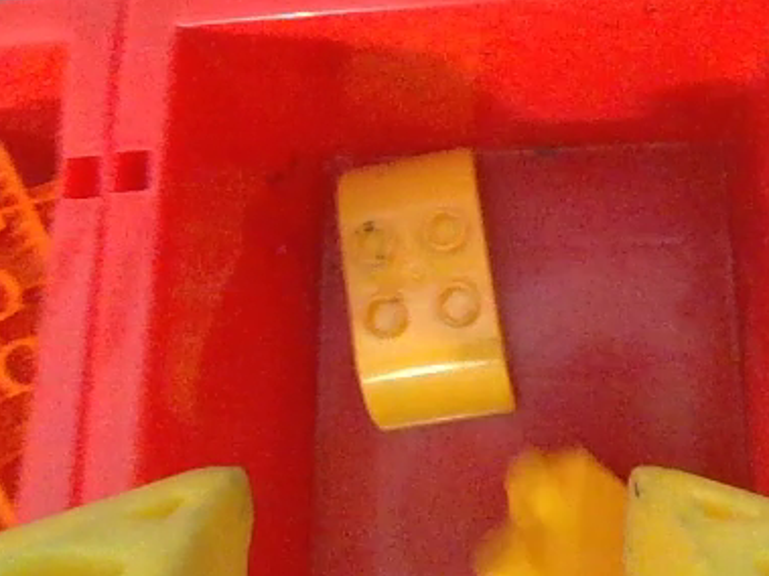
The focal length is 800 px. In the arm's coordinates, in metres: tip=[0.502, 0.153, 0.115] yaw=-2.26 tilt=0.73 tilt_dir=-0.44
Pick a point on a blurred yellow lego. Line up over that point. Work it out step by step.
Blurred yellow lego: at (561, 570)
Going straight down, the gripper lands at: (507, 468)
Gap right in the image ≈ 0.010 m
Gap up in the image ≈ -0.017 m
Image right, in the arm's axes = (cos(yaw), sin(yaw)) = (cos(-2.26), sin(-2.26)) = (-0.636, -0.772)
Image up, in the arm's axes = (-sin(yaw), cos(yaw)) = (0.772, -0.636)
Move = gap right × image right + gap up × image up = 0.010 × (-0.636, -0.772) + (-0.017) × (0.772, -0.636) = (-0.019, 0.003) m
Goal = tip + move = (0.502, 0.153) + (-0.019, 0.003) = (0.483, 0.156) m
Distance to move = √((-0.019)² + 0.003²) = 0.019 m
Lined up already (within 0.02 m)? 0.019 < 0.02, so yes
